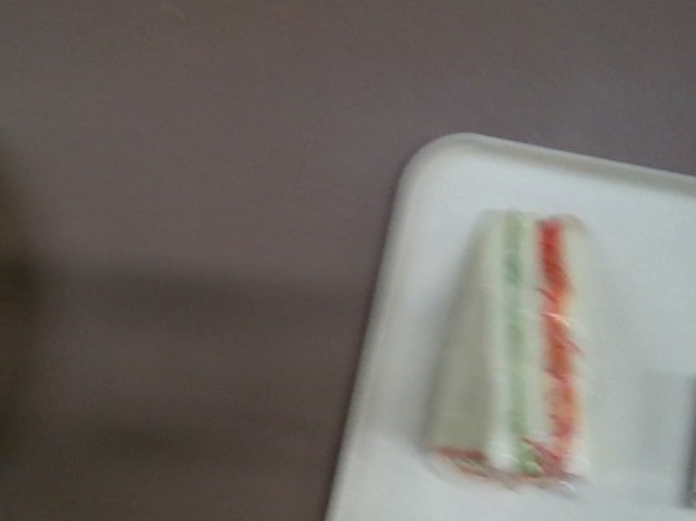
[request] What distance is pixel x=468, y=508 from the camera at in centimetres?
[reply] 38.2 centimetres.
[request] Taking depth into account, what's the distance between pixel x=75, y=336 and pixel x=77, y=2 in centimetres?
[reply] 19.1 centimetres.
[request] Any idea how far pixel x=468, y=508 is from pixel x=57, y=145 in centimetres?
[reply] 32.0 centimetres.
[request] Does pixel x=325, y=74 lie beyond 81 centimetres of the camera? Reply YES or NO.
[reply] NO.
[request] Calculate the distance from pixel x=116, y=121 to pixel x=58, y=319. [centimetres]
[reply] 12.1 centimetres.
[request] Camera distance of pixel x=75, y=336 in centimetres?
[reply] 38.1 centimetres.
[request] In this image, is pixel x=57, y=145 over 20 centimetres away from the camera? Reply YES or NO.
[reply] YES.
[request] So how far away from us is pixel x=58, y=319 in this picture in centimetres?
[reply] 38.1 centimetres.
